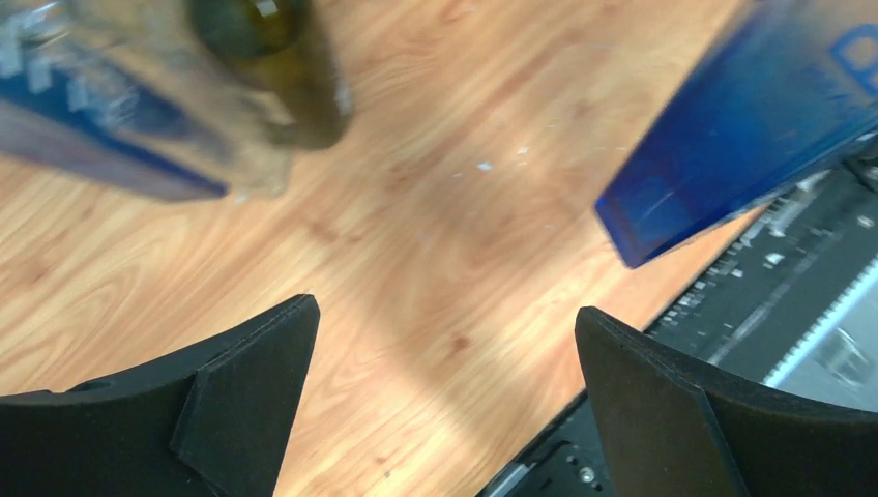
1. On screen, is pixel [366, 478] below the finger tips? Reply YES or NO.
YES.
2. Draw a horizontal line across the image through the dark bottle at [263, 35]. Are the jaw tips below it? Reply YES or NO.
YES.
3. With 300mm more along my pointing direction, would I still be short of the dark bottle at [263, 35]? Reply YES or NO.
NO.
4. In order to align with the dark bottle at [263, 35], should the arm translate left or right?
Looks like left.
